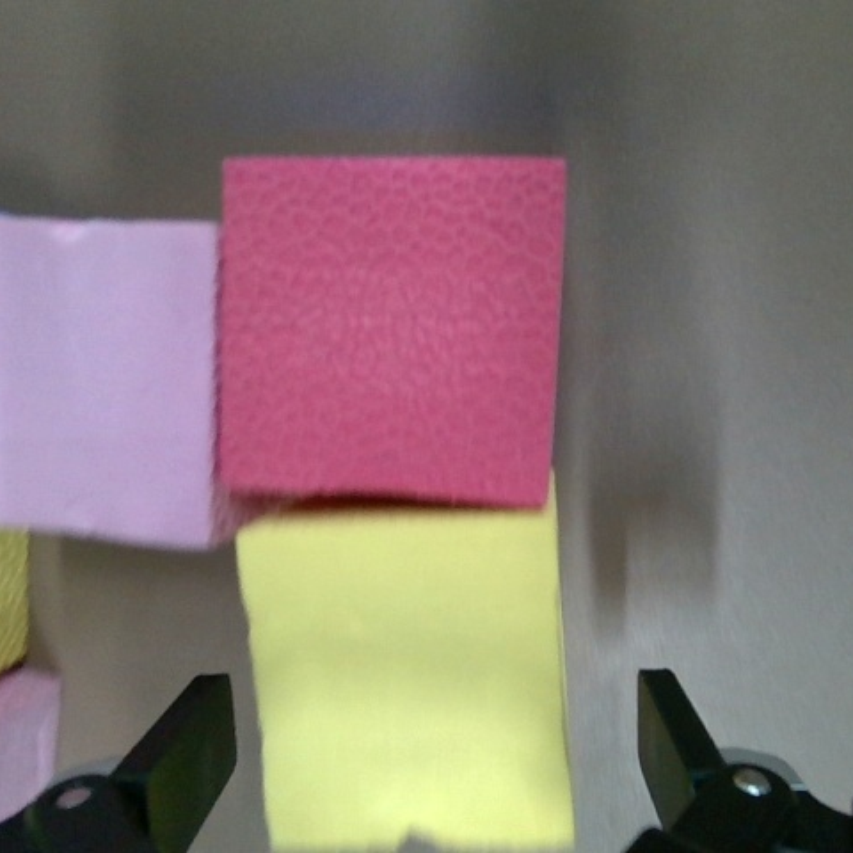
**Question:** With respect to the pale pink block near 61,336, does a leftward slide of the gripper in the camera image move it away from it or toward it?
**Answer:** Toward it.

**Question:** If this shot were displayed unmirrored, unlike a selfie preview, is the deep pink block near 390,318 on the right or left of the pale pink block near 61,336?
**Answer:** Right.

